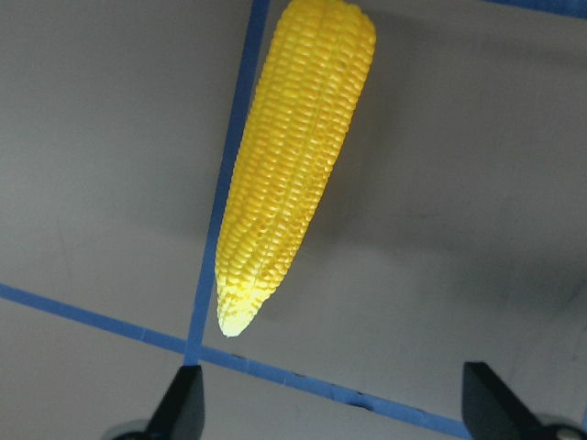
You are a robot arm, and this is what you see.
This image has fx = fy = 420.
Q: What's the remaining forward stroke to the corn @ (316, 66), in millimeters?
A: 55
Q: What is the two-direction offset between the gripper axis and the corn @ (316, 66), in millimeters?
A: left 2 and up 127
